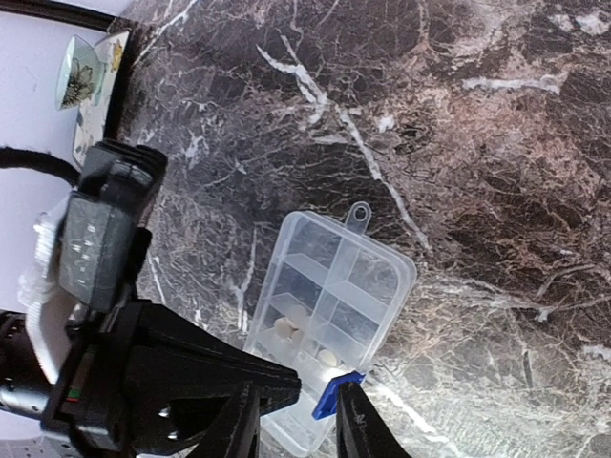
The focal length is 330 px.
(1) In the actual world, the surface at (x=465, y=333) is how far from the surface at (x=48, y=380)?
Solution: 180 mm.
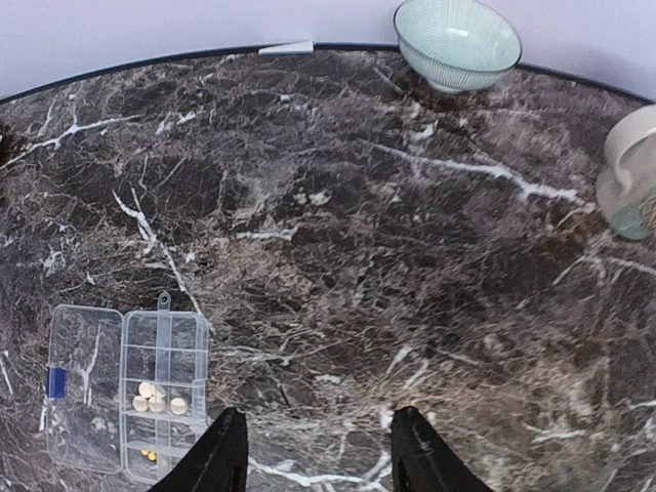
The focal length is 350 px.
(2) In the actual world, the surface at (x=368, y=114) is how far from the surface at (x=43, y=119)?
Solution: 412 mm.
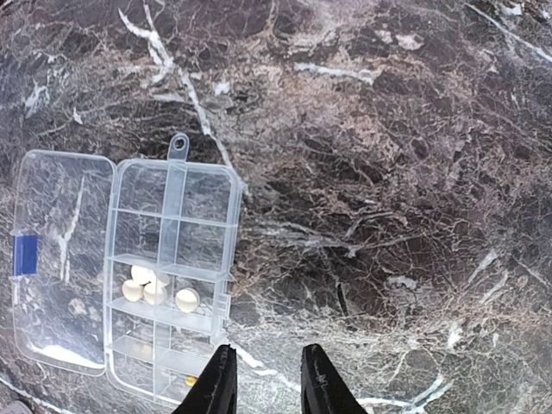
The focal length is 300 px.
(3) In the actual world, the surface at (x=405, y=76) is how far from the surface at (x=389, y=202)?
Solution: 69 mm.
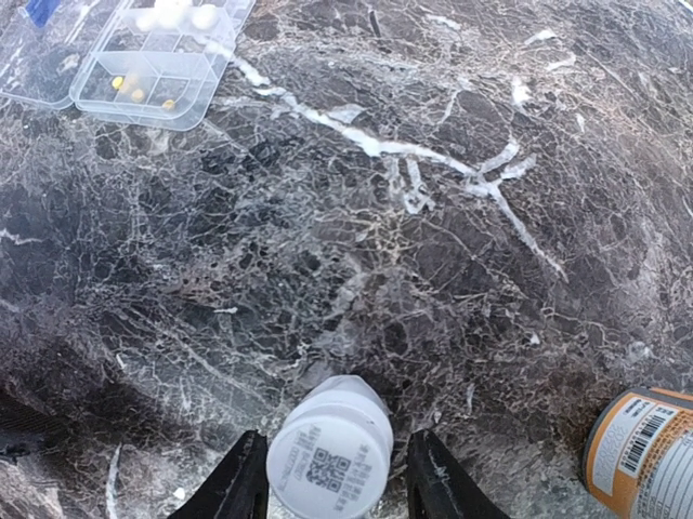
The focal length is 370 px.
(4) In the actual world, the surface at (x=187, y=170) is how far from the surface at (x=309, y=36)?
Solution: 76 mm.
